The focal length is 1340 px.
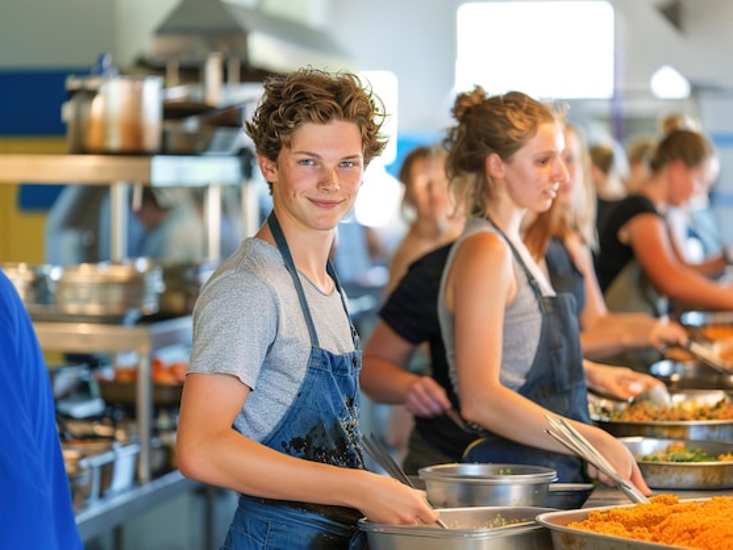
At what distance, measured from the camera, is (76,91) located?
14.7ft

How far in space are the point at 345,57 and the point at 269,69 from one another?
1.61 metres

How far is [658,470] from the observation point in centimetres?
232

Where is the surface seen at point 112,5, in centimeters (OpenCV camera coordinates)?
(-141, -150, 744)

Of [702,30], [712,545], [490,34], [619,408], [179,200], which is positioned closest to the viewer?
[712,545]

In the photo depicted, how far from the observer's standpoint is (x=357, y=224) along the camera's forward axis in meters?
10.7

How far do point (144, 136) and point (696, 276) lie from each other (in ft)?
6.79

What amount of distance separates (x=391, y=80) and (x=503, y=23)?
3.71 ft

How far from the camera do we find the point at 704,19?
27.7 ft

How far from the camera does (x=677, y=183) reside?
5.58m

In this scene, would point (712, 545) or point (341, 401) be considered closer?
point (712, 545)

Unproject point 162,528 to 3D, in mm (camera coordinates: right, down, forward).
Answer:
(-789, 980, 5179)

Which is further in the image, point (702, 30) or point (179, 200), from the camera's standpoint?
point (702, 30)

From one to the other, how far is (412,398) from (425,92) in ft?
30.8

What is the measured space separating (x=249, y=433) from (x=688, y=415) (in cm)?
117

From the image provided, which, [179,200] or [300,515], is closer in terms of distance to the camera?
[300,515]

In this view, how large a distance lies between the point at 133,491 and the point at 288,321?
94.3 inches

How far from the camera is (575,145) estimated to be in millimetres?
4255

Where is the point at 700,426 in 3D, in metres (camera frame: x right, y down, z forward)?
(0.65, 0.30, 2.60)

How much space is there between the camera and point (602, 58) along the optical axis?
11850mm

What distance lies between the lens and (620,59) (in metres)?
11.6

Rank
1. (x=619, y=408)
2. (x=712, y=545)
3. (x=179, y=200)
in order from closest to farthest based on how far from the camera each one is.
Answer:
(x=712, y=545), (x=619, y=408), (x=179, y=200)

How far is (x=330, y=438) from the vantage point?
2004 mm
